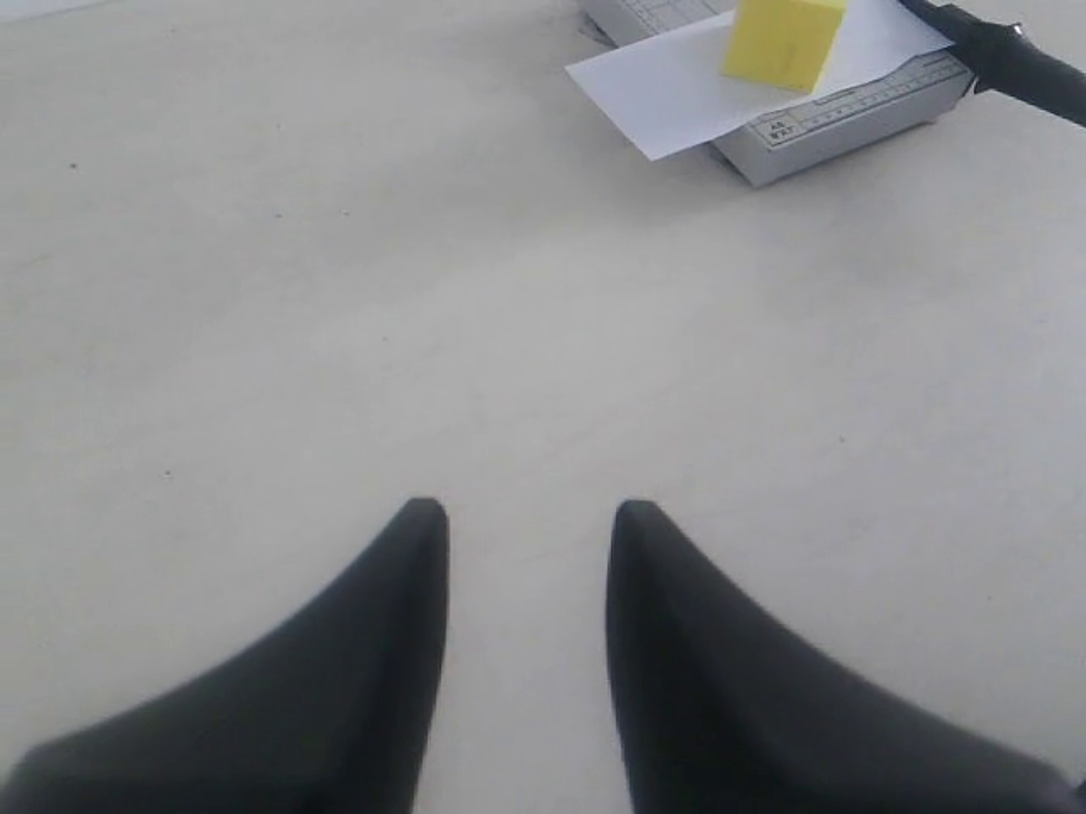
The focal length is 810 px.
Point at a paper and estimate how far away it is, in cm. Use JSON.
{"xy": [662, 89], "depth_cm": 52.9}
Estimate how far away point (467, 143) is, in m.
0.544
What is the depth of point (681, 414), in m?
0.437
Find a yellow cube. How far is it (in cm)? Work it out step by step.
Position in the image: (783, 38)
Edge pixels: (734, 26), (830, 47)
Size in the image = sqrt((830 - 734)^2 + (47 - 26)^2) = 98 px
Actual size: about 6.0 cm
Distance from the camera = focal length * actual size / size in the image = 810 * 6.0 / 98 = 49.6 cm
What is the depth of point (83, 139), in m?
0.527
